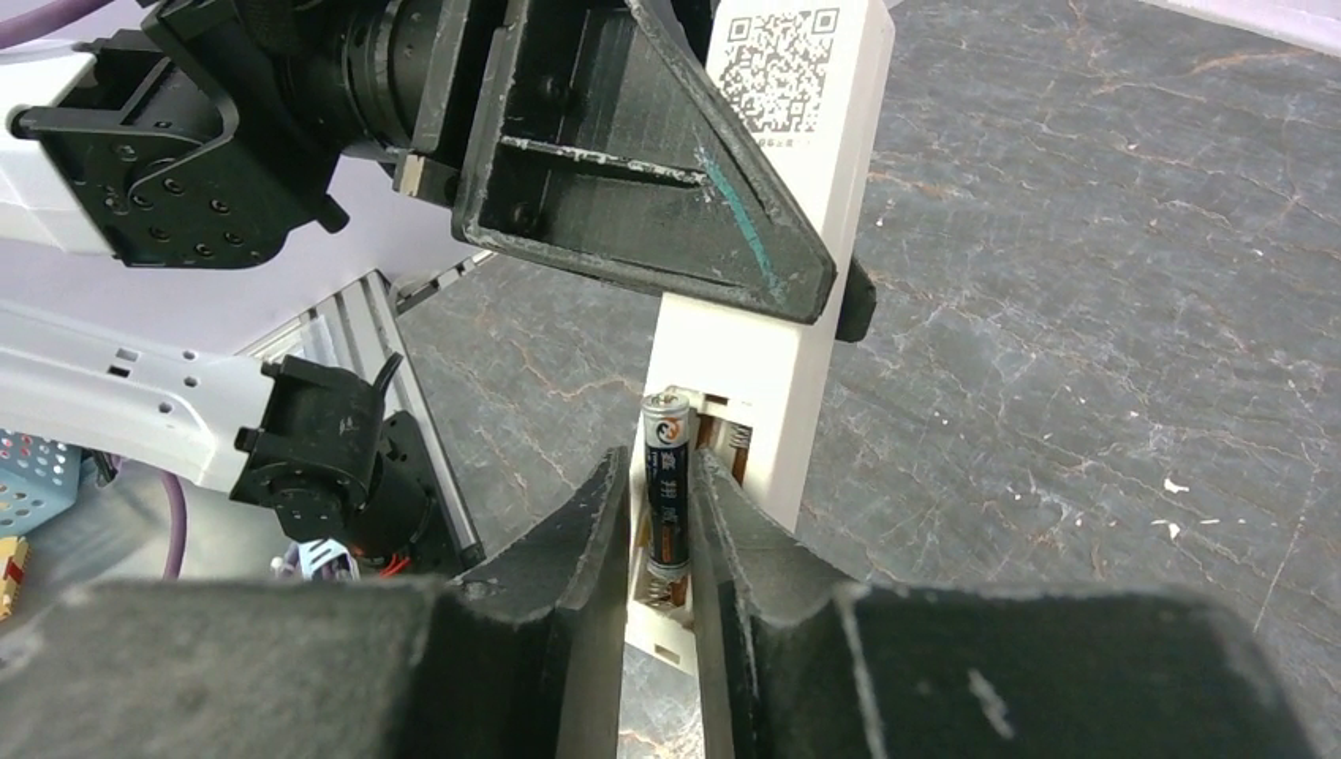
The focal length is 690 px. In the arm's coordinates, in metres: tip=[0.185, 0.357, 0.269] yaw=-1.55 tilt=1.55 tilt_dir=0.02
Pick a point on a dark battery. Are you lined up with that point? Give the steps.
Dark battery: pixel (668, 419)
Spot straight below the gripper: (659, 458)
Error right in the picture ≈ 0.005 m
Error up in the picture ≈ 0.003 m
Picture right, in the arm's axes = (cos(yaw), sin(yaw)) = (cos(-1.55), sin(-1.55)) = (0.021, -1.000)
Picture up, in the arm's axes = (-sin(yaw), cos(yaw)) = (1.000, 0.021)
Move = error right × picture right + error up × picture up = 0.005 × (0.021, -1.000) + 0.003 × (1.000, 0.021) = (0.003, -0.005) m
Goal = tip + move = (0.185, 0.357) + (0.003, -0.005) = (0.188, 0.352) m
Distance to move = √(0.003² + (-0.005)²) = 0.006 m
Lined up (within 0.02 m)? 0.006 < 0.02, so yes
